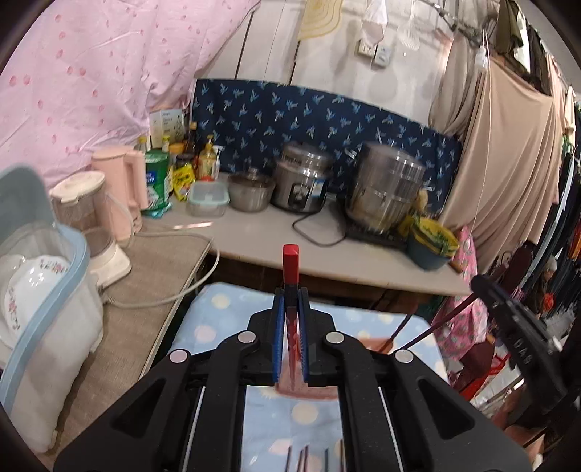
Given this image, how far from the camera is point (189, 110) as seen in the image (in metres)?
0.94

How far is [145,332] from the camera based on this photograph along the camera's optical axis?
325 millimetres

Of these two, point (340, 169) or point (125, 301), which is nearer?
point (125, 301)

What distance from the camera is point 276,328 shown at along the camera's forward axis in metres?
0.09

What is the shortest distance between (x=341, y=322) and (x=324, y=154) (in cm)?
63.6

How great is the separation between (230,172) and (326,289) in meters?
0.79

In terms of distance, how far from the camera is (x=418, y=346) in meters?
0.49

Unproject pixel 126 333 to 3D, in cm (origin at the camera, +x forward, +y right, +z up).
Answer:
(30.5, -31.0, -18.5)

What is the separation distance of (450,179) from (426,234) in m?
0.51

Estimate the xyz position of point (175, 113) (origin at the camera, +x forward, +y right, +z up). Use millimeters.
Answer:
(838, -549, 576)

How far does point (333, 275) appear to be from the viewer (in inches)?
25.76

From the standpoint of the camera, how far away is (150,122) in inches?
28.52

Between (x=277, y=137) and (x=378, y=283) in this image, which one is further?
(x=277, y=137)

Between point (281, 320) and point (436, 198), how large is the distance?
120.7 centimetres

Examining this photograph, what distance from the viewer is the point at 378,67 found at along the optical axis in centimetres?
86.5

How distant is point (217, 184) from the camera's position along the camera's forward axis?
0.84 metres

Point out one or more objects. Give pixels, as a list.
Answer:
- chopsticks (305,459)
- red chopstick (291,265)

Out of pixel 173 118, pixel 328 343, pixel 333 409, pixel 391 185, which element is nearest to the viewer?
pixel 328 343
